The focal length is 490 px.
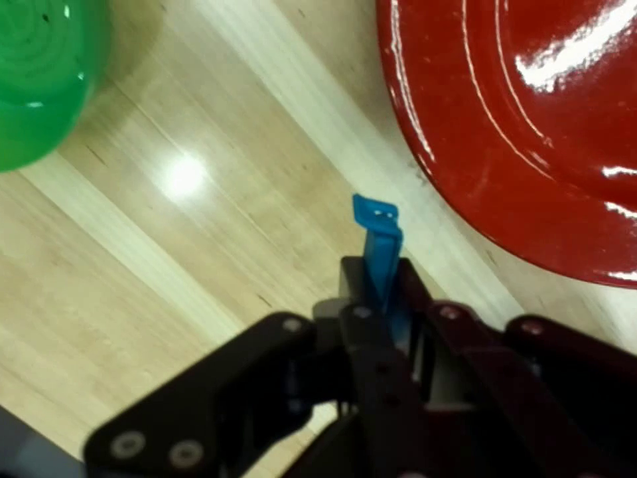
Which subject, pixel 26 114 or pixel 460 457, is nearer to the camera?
pixel 460 457

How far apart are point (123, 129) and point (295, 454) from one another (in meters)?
0.243

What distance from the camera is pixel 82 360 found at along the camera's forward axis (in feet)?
1.050

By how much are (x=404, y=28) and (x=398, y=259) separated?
89mm

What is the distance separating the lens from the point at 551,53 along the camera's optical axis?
20.5 centimetres

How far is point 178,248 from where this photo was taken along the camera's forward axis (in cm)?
27.1

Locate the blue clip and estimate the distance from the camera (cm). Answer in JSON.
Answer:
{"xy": [383, 248], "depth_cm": 15.3}

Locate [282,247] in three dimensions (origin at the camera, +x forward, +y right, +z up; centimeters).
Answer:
(26.5, -2.0, -0.5)

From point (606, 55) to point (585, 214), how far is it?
0.219 ft

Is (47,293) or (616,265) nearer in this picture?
(616,265)

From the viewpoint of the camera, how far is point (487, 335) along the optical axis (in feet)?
0.395

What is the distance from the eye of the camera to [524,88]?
0.211 metres

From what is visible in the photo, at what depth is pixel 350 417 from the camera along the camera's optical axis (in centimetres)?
9.2

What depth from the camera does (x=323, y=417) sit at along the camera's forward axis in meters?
0.325

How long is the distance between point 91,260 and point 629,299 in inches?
11.66

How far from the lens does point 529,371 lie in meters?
0.099

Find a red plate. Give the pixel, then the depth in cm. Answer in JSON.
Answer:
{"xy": [529, 153], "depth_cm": 21.9}

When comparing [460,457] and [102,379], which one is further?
[102,379]

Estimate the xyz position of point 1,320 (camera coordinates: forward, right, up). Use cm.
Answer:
(30.9, -20.8, -5.3)
